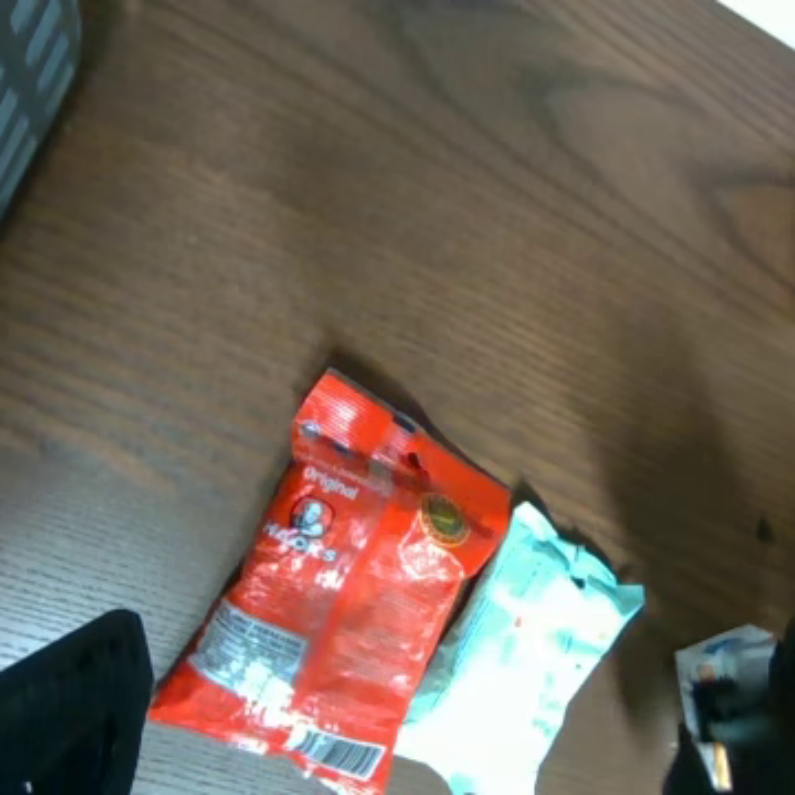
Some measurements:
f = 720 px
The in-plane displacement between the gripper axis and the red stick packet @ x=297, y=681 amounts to 7 centimeters left and 16 centimeters down.
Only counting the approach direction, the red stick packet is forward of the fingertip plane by 14 centimeters.
